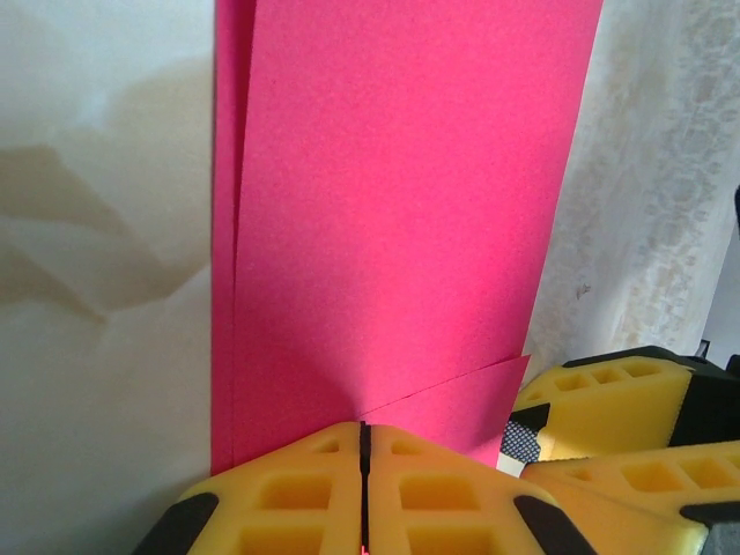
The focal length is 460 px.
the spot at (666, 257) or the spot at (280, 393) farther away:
The spot at (666, 257)
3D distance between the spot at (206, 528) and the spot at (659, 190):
9.7 in
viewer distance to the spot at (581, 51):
4.9 in
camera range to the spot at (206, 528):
2.2 in
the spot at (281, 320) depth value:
2.9 in
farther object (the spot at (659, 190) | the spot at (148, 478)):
The spot at (659, 190)
